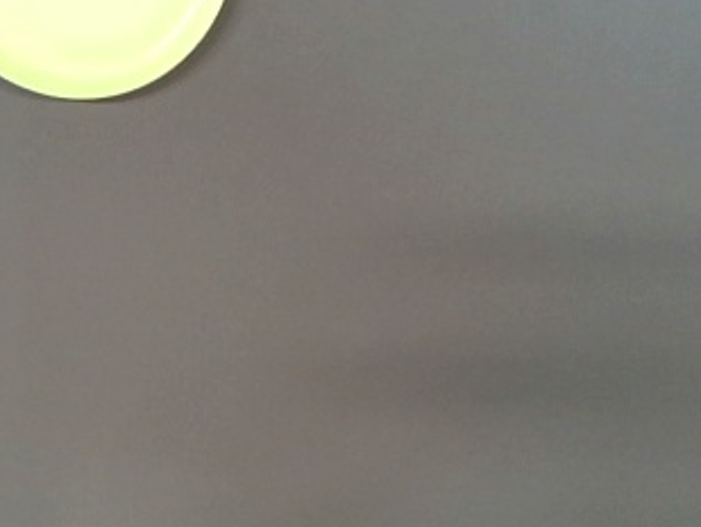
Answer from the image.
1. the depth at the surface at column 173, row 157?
Roughly 551mm.
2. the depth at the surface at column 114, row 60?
Roughly 522mm.
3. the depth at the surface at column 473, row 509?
Roughly 660mm.
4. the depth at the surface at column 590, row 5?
Roughly 567mm.
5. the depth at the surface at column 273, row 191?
Roughly 568mm.
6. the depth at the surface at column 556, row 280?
Roughly 617mm.
